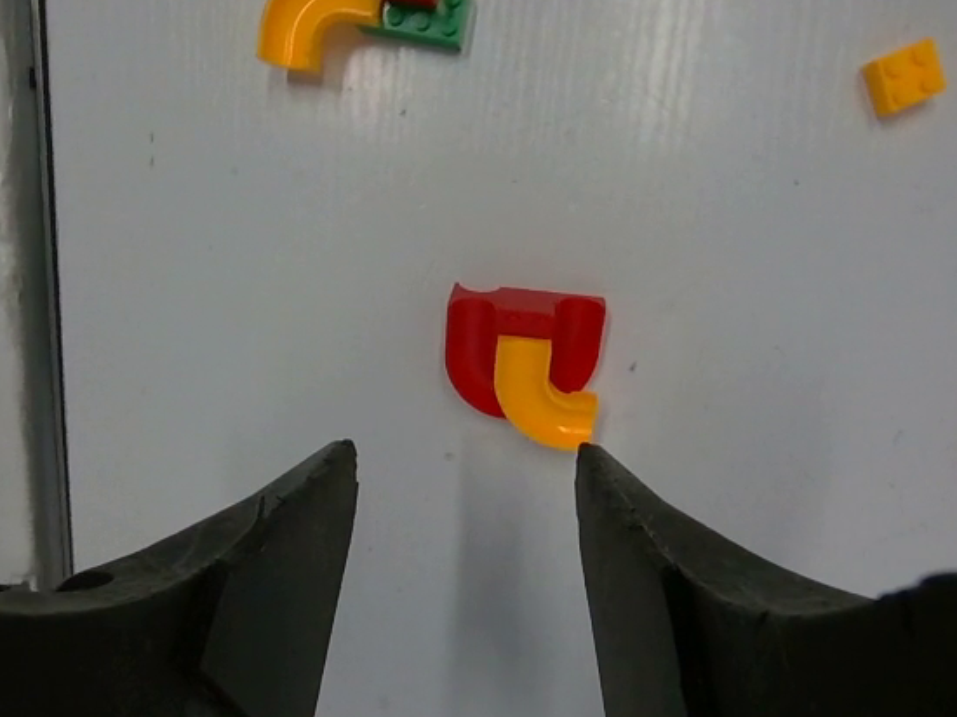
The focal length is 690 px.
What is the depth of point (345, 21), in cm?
19.6
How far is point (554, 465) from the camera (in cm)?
23.2
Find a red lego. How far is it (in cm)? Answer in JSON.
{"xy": [568, 321], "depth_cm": 20.9}
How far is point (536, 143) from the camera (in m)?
0.21
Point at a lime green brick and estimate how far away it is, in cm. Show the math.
Pixel: (441, 28)
Endpoints: (387, 3), (467, 19)
Apparent size = √((467 - 387)² + (19 - 3)²) = 82 px
Actual size ≈ 2.4 cm
Depth = focal length · actual size / apparent size = 690 · 2.4 / 82 = 20.2 cm
